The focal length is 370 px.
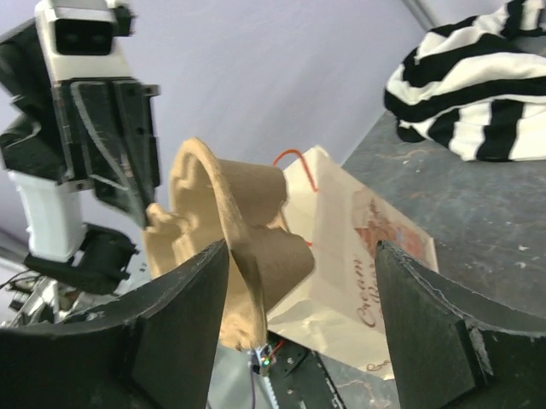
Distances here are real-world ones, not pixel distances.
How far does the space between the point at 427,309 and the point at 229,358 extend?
0.862m

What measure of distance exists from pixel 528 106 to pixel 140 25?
0.738 m

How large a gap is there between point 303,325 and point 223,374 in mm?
549

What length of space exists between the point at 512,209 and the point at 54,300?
87.8cm

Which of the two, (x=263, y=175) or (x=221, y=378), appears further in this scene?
(x=221, y=378)

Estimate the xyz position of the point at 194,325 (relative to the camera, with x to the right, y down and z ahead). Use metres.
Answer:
(-0.021, 0.033, 0.103)

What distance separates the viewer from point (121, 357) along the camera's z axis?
0.212 feet

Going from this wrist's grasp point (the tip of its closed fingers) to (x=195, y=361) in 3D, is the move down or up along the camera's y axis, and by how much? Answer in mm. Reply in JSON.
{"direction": "down", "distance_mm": 27}

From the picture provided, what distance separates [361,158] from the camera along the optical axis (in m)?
0.872

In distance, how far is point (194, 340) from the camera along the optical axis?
4.11 inches

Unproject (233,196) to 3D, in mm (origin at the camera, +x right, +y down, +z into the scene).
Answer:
(-17, -4, 170)

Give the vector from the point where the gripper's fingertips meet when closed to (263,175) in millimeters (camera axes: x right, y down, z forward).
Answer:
(-16, -31, 36)

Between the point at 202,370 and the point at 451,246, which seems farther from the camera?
the point at 451,246

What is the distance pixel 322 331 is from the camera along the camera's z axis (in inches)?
15.48

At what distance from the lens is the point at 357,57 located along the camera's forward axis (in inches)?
35.50

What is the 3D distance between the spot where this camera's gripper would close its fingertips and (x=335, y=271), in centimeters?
24.8

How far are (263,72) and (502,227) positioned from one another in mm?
604

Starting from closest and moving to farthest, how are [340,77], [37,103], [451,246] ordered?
1. [37,103]
2. [451,246]
3. [340,77]

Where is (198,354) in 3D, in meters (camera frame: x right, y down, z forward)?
(-0.021, 0.043, 0.107)

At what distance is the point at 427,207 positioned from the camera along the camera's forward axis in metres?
0.635

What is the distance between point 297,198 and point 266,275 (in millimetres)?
329

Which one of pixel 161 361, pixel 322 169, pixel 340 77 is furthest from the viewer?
pixel 340 77

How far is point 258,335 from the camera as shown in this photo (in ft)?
0.533

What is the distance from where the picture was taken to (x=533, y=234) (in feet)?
1.526

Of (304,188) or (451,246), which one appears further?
(451,246)

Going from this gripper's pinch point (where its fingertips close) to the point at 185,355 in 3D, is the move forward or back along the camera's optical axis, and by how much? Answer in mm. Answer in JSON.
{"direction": "back", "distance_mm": 53}

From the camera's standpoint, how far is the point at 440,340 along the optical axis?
74 millimetres
